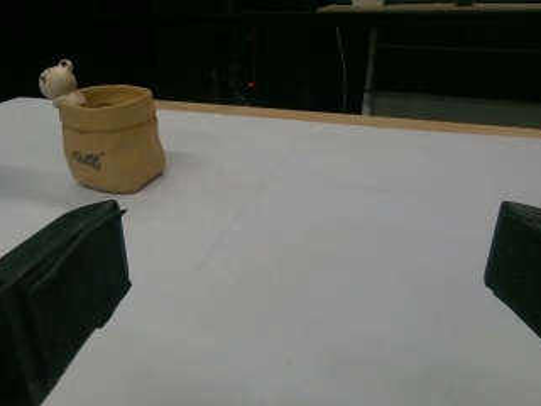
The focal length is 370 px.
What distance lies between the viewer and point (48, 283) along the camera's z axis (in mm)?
61

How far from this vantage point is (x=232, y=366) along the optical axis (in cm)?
17.2

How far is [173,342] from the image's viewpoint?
185mm

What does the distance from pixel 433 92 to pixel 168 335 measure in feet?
5.524

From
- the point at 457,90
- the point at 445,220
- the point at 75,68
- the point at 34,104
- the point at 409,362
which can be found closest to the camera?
the point at 409,362

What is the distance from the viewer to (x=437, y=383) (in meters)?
0.162

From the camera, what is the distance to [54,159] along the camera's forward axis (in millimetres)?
386

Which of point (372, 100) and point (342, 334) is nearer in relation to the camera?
point (342, 334)

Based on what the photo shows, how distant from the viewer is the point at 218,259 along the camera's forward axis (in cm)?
23.9

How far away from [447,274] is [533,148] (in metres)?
0.247

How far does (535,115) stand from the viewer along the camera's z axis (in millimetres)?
1484

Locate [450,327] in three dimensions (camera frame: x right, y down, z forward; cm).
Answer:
(9.3, 6.4, 18.7)

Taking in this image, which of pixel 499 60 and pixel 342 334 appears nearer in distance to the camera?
pixel 342 334

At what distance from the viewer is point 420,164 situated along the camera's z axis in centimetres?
34.6

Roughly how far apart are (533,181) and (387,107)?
143.3 cm

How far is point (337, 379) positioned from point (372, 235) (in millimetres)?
115

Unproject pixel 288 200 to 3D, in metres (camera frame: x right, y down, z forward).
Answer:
(0.015, -0.002, 0.299)

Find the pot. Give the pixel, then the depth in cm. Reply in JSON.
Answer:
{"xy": [110, 141], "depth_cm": 29.0}
